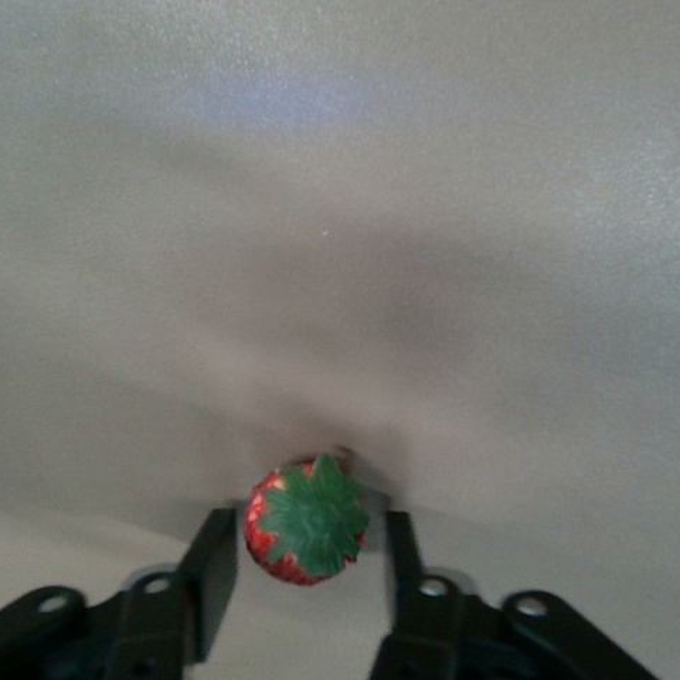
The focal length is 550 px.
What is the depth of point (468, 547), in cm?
16.1
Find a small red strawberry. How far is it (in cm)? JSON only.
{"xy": [306, 517], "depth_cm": 13.2}
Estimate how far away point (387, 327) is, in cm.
14.0
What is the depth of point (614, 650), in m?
0.096
